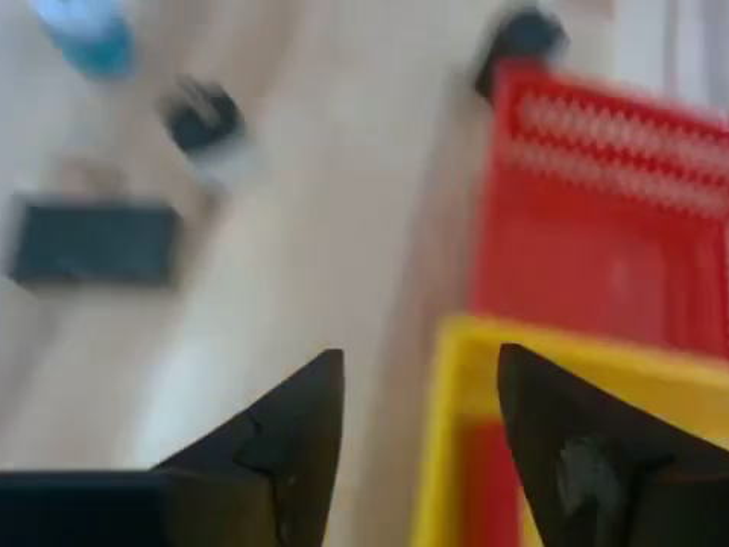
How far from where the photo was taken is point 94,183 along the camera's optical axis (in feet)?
0.752

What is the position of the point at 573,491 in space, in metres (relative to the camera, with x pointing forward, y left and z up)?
(0.072, -0.031, -0.033)

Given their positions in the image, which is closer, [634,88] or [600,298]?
[600,298]

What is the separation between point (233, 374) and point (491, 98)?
19.2 cm

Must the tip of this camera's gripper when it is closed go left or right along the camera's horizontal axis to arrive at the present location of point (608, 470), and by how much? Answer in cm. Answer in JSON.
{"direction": "right", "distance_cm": 1.8}

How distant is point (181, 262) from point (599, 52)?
0.264m

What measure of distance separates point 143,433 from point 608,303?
21.2 cm

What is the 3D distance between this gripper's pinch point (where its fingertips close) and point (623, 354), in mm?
89

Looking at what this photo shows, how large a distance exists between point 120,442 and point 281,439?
15.9cm

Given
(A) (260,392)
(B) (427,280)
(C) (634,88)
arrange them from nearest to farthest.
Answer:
(A) (260,392) < (B) (427,280) < (C) (634,88)

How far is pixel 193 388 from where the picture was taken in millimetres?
202

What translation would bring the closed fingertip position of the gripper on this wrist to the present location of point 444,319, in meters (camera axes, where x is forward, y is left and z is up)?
(0.113, -0.022, -0.001)

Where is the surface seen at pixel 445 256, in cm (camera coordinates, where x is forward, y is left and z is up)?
(23.2, -3.9, 0.8)

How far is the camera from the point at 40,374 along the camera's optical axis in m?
0.199

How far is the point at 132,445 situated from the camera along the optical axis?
0.632 feet

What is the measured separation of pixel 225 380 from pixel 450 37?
0.729ft

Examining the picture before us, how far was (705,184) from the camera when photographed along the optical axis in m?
0.231

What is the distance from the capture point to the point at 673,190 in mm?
236

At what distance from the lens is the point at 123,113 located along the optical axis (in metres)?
0.243

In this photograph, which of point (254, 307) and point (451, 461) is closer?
point (451, 461)

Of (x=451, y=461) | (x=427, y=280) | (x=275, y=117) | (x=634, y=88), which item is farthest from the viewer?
(x=634, y=88)

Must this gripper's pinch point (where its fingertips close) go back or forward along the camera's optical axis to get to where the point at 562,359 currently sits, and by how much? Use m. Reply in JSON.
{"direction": "forward", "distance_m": 0.053}

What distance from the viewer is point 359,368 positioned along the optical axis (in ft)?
0.691

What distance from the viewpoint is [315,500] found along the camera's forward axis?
0.253 ft

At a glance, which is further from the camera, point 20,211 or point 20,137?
point 20,137

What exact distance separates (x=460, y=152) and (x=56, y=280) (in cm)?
19.3

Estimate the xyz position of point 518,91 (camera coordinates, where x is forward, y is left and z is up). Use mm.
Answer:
(205, -65, 76)
